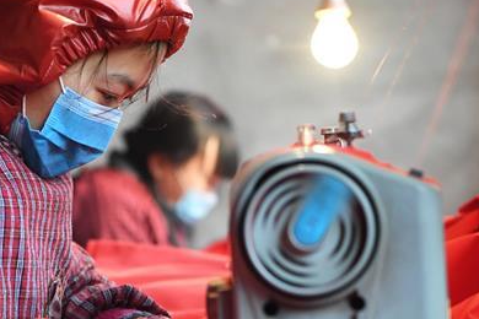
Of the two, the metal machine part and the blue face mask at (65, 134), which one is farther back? The blue face mask
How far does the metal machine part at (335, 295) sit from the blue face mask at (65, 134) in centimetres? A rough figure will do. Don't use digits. Sixty-two centimetres
